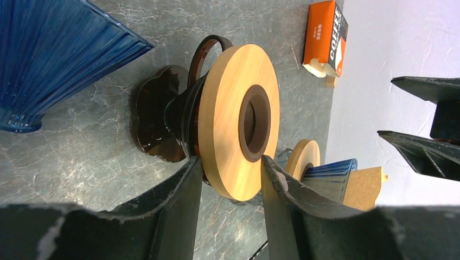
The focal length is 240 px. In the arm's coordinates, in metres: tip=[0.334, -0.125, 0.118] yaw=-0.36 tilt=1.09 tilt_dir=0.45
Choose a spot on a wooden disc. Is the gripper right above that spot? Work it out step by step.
Wooden disc: at (242, 70)
Going straight down, the gripper lands at: (228, 159)
Offset right in the picture ≈ 0.020 m
Offset up in the picture ≈ 0.057 m
Picture right, in the arm's axes = (cos(yaw), sin(yaw)) = (cos(-0.36), sin(-0.36)) = (0.936, -0.352)
Picture up, in the arm's axes = (-sin(yaw), cos(yaw)) = (0.352, 0.936)
Move = offset right × picture right + offset up × picture up = 0.020 × (0.936, -0.352) + 0.057 × (0.352, 0.936) = (0.039, 0.046) m
Goal = tip + move = (0.334, -0.125) + (0.039, 0.046) = (0.373, -0.079) m
Distance to move = √(0.039² + 0.046²) = 0.060 m
Lined up (within 0.02 m)? 0.060 ≥ 0.02, so no
